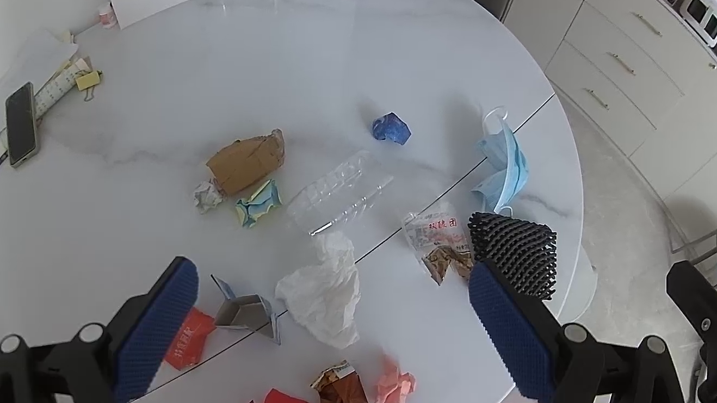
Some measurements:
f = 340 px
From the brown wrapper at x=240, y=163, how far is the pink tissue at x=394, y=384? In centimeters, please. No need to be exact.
roughly 29 centimeters
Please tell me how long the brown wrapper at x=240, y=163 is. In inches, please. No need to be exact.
Looks like 4 inches.
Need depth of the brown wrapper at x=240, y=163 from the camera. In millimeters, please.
The depth is 371 millimeters.
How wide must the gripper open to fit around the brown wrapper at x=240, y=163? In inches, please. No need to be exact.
Somewhere near 2 inches.
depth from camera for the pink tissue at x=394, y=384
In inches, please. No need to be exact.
Roughly 11 inches.
